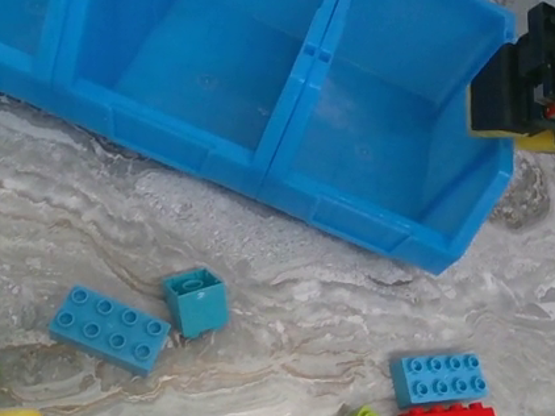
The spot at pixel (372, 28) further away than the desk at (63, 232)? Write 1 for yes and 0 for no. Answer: 1
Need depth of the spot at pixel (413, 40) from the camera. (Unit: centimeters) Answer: approx. 49.3 centimeters
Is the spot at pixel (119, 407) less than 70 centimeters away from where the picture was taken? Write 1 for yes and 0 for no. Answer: 1
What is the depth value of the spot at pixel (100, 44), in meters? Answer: approx. 0.370 meters
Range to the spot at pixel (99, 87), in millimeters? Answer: approx. 354 millimeters
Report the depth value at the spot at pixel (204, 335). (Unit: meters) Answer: approx. 0.338 meters
